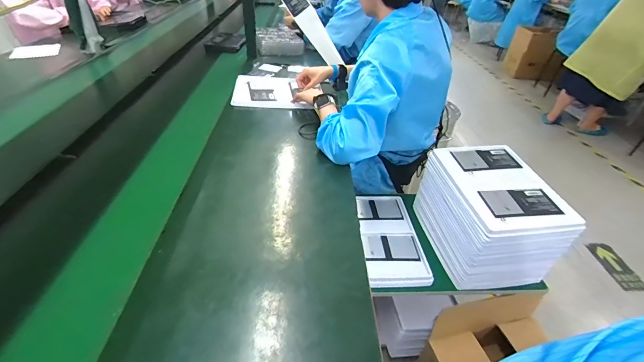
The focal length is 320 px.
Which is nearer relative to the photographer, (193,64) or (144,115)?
(144,115)

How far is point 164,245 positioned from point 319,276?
0.29 meters

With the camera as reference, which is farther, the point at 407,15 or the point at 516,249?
the point at 407,15

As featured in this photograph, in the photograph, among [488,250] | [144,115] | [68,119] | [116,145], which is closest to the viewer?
[488,250]

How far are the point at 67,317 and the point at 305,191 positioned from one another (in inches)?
19.47

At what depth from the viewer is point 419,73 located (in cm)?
84.2

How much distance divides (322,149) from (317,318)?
476 millimetres

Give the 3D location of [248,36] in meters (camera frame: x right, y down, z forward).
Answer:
(-0.319, -0.625, 1.363)

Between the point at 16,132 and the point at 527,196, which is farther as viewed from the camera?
the point at 16,132

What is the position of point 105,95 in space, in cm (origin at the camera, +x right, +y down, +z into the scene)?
(-100.9, -40.0, 147.2)

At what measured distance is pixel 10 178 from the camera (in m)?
1.19

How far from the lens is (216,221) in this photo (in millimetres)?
630

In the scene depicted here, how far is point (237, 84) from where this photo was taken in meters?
1.17

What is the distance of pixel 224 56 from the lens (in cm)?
150.6

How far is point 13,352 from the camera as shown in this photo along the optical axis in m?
0.46

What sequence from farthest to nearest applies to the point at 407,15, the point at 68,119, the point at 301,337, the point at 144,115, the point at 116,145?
the point at 68,119 > the point at 144,115 > the point at 116,145 > the point at 407,15 > the point at 301,337

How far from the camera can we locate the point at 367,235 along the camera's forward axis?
0.92 meters

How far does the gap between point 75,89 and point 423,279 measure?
1.57 meters

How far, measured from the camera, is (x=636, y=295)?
1.43m

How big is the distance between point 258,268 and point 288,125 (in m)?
0.55

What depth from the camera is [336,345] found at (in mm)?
458

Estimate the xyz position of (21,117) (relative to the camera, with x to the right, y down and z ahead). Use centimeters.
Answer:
(-114.9, -24.2, 120.8)

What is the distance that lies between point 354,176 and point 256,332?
0.72 meters
